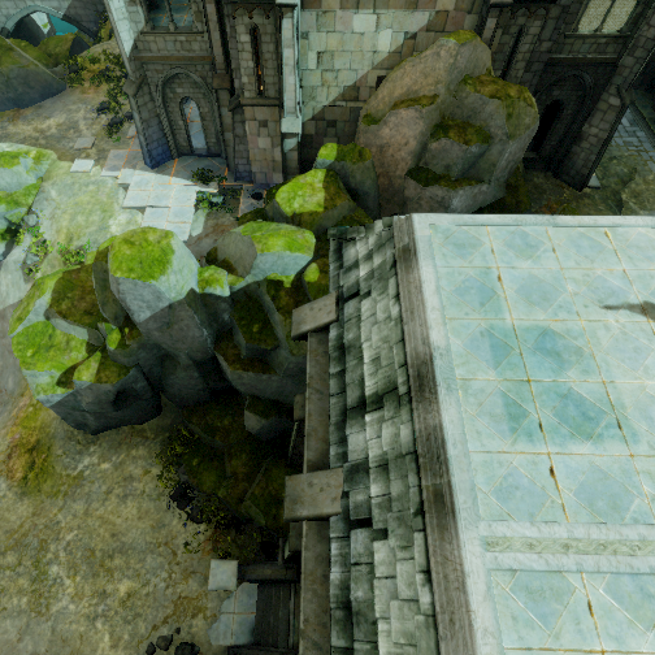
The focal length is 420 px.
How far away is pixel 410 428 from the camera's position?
18.5ft

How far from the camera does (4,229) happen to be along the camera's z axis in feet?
69.8

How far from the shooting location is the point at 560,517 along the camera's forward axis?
471 centimetres

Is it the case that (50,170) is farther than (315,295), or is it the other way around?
(50,170)

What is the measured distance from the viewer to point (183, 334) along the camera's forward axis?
1341 cm

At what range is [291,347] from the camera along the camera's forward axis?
12.9 m

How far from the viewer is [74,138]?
23.7 meters

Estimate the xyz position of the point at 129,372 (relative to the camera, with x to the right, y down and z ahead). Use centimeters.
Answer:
(-684, 157, 1384)

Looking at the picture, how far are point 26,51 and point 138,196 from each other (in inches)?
628

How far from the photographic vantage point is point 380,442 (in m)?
5.99

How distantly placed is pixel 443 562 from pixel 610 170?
26541 millimetres

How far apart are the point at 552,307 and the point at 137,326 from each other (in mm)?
12006

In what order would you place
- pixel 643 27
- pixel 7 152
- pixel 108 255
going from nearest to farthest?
pixel 108 255 < pixel 643 27 < pixel 7 152

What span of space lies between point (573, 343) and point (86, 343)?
15110 mm

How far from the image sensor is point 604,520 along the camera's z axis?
15.5ft

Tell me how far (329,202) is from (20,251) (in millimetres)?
15935

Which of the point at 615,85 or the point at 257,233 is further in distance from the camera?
the point at 615,85

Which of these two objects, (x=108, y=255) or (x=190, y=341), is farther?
(x=190, y=341)

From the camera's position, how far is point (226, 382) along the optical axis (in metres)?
16.4

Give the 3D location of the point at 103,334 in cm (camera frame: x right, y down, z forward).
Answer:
(-796, 28, 1429)

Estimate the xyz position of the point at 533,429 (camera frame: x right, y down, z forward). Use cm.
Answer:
(258, 130, 531)

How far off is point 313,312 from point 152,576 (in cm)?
1306

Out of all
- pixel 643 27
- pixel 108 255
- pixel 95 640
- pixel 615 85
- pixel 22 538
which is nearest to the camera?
pixel 108 255
